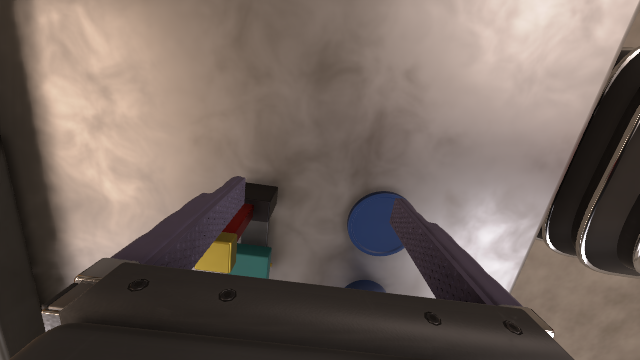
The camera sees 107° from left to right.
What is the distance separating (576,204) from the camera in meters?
0.561

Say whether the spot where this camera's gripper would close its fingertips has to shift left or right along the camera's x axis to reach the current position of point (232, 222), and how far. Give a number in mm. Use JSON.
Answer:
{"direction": "left", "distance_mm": 79}

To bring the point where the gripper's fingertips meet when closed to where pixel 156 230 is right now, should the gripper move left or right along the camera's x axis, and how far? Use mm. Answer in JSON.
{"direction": "left", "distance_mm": 74}

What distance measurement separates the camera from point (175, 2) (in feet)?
0.837

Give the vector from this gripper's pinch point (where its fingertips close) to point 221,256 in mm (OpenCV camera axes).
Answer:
(-74, 40, -28)

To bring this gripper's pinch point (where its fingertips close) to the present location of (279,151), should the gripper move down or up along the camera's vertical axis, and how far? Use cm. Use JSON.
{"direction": "up", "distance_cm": 5.4}

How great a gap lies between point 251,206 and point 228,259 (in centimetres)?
8.2

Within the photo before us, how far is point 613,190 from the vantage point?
1.604 ft

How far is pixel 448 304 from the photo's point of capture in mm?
75

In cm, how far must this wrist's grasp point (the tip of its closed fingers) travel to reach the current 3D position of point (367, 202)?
12.3

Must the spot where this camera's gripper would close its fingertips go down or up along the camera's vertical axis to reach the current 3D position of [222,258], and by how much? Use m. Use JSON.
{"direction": "down", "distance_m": 0.041}

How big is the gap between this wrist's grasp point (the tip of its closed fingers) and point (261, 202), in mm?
84

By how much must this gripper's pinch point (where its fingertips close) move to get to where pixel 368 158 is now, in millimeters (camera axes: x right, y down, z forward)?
(62, -45, 96)

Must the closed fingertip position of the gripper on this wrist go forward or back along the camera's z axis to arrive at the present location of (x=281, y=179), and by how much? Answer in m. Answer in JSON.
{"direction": "forward", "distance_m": 0.104}

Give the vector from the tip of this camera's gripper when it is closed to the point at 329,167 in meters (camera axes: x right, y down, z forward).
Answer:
(0.013, -0.034, 0.099)

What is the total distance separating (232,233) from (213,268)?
29 mm

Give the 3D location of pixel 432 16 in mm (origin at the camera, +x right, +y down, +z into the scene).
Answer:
(122, -177, 259)

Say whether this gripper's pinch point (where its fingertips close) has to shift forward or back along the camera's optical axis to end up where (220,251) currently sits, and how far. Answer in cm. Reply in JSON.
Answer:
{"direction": "back", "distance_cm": 2.9}

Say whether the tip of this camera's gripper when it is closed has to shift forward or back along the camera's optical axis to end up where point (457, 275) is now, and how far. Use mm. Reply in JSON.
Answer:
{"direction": "back", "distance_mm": 94}
